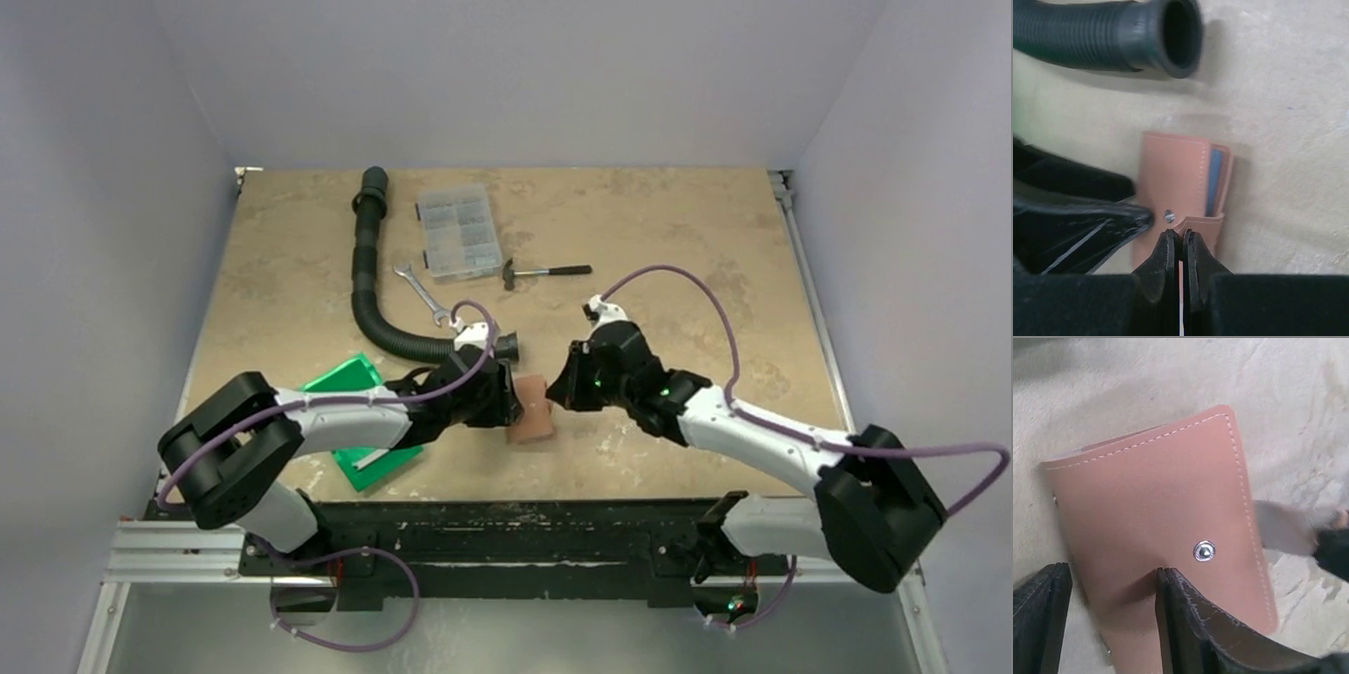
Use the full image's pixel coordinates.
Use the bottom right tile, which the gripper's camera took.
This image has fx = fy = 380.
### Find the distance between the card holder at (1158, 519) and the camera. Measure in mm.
Roughly 144 millimetres

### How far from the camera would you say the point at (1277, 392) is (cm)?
Roughly 21.2 centimetres

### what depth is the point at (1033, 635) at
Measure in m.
Roughly 0.096 metres

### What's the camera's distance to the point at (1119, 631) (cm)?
Roughly 15.6 centimetres

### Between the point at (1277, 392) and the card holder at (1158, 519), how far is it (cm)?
Roughly 11.3 centimetres

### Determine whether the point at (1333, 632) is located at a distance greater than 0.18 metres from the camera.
Yep

